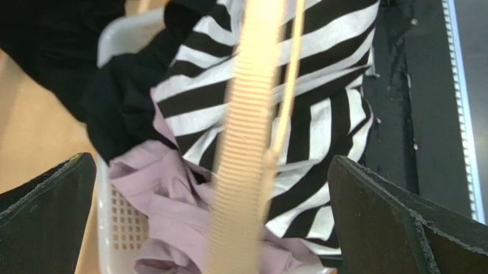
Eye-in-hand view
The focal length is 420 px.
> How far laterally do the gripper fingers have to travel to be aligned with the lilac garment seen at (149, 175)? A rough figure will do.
7 cm to the left
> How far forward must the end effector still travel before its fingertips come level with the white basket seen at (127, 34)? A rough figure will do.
36 cm
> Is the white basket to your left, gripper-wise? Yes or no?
Yes
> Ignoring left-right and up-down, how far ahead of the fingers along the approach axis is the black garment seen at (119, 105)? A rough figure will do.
26 cm
